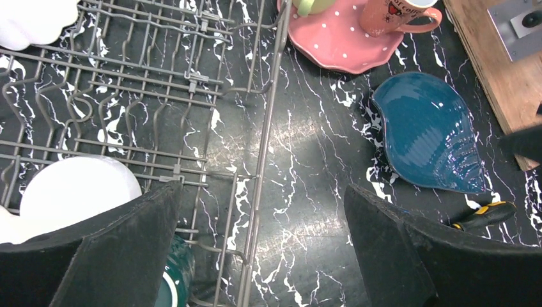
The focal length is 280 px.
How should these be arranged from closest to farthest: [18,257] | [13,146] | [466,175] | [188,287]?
[18,257]
[188,287]
[13,146]
[466,175]

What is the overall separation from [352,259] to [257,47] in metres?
0.318

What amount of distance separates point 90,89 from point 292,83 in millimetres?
253

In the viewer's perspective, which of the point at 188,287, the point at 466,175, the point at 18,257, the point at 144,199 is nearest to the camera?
the point at 18,257

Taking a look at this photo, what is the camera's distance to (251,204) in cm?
35.1

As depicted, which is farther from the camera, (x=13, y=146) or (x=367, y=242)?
(x=13, y=146)

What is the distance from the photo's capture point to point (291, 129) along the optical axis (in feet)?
1.231

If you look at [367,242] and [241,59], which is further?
[241,59]

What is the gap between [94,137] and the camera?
0.321m

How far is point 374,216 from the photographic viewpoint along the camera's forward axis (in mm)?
111

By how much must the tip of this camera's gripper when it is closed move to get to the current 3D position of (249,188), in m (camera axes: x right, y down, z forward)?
(-0.019, 0.023, 0.205)

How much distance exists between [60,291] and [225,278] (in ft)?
0.973

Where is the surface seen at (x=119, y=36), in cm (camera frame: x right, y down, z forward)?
(-18.2, -14.8, 33.9)

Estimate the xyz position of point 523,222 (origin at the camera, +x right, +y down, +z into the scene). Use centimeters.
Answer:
(41.5, 10.6, 43.9)

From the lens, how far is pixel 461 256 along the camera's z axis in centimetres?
6.1

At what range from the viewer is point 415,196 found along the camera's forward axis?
15.89 inches

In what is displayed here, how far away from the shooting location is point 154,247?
0.117m

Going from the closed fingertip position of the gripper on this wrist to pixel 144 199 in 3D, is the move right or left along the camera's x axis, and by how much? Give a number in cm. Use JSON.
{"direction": "left", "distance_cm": 4.8}

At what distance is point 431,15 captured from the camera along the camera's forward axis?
0.348 m

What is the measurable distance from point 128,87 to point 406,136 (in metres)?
0.376

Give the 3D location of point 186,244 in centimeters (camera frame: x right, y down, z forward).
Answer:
(-9.4, 10.4, 32.3)

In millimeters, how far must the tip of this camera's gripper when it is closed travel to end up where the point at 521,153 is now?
206

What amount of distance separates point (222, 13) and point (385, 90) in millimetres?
245

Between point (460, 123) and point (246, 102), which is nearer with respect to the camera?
point (246, 102)

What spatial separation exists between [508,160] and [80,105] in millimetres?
633

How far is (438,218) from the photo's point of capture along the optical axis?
407 mm

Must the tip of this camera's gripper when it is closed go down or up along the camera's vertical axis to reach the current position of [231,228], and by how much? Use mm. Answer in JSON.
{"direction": "down", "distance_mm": 72}
